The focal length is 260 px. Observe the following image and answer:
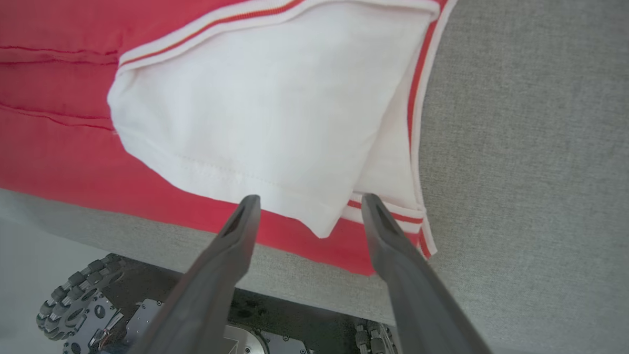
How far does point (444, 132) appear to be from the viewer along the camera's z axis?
137 millimetres

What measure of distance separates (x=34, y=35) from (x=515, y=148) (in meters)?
0.302

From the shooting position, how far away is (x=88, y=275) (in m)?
0.439

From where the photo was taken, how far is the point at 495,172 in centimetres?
13.6

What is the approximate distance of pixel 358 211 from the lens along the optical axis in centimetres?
14.4

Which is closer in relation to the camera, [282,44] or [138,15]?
[282,44]

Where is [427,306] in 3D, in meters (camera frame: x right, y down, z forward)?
(0.028, 0.032, 0.063)

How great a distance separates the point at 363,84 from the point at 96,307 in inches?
22.22

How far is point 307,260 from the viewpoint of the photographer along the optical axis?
0.561 feet

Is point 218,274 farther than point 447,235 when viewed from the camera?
No

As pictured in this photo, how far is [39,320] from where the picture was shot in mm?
404

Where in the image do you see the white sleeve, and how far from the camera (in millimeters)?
[277, 107], 124 millimeters

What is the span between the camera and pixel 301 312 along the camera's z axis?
0.432m

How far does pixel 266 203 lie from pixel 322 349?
0.337m

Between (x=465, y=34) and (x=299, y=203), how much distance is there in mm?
124

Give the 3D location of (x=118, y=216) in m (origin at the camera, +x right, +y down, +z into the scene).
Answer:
(-0.154, 0.031, 0.203)

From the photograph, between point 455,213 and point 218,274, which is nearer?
point 218,274

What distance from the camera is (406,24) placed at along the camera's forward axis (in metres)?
0.110
